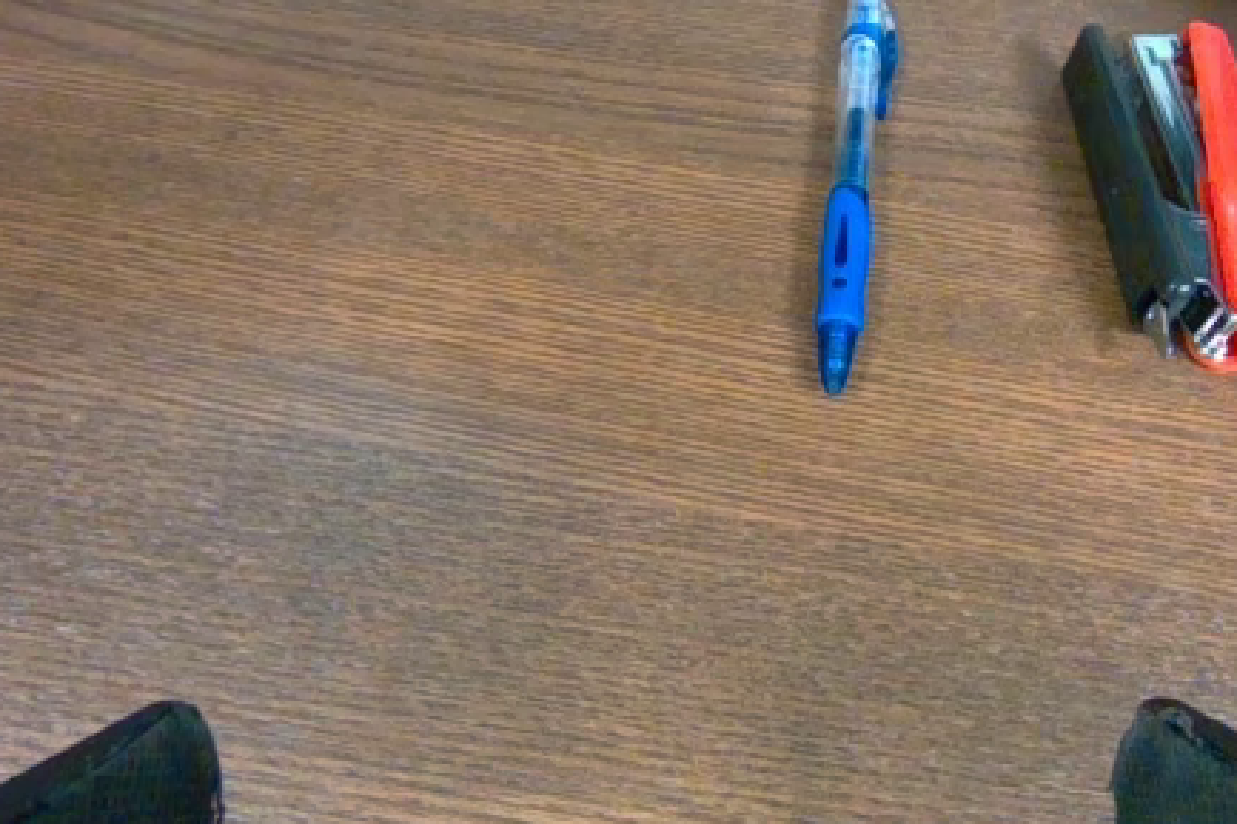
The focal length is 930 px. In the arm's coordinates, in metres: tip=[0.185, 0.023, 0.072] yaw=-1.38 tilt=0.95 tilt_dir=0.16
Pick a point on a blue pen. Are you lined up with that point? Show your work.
Blue pen: at (867, 44)
Spot straight below the gripper: (652, 819)
Error right in the picture: about 0.056 m
Error up in the picture: about 0.197 m
Picture right, in the arm's axes = (cos(yaw), sin(yaw)) = (cos(-1.38), sin(-1.38)) = (0.190, -0.982)
Picture up, in the arm's axes = (-sin(yaw), cos(yaw)) = (0.982, 0.190)
Move = error right * picture right + error up * picture up = 0.056 * (0.190, -0.982) + 0.197 * (0.982, 0.190) = (0.204, -0.018) m
New position = tip + move = (0.185, 0.023) + (0.204, -0.018) = (0.389, 0.005) m
Length of the move = sqrt(0.204^2 + (-0.018)^2) = 0.205 m
Lined up (within 0.02 m)? 0.205 >= 0.02, so no
